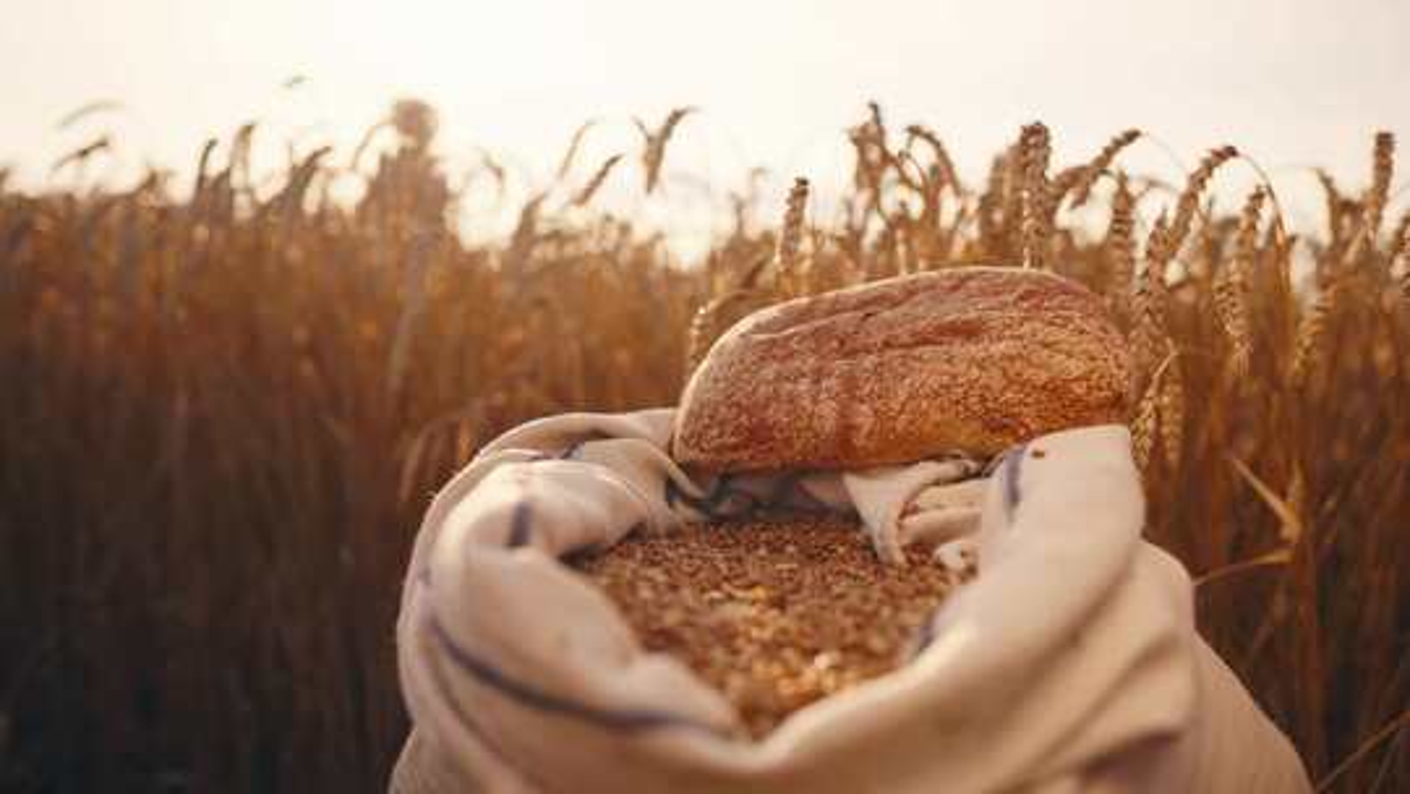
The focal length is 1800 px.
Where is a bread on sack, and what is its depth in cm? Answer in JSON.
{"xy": [907, 372], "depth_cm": 99.7}
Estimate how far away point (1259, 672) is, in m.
1.22
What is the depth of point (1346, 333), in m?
1.29
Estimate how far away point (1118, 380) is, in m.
1.00
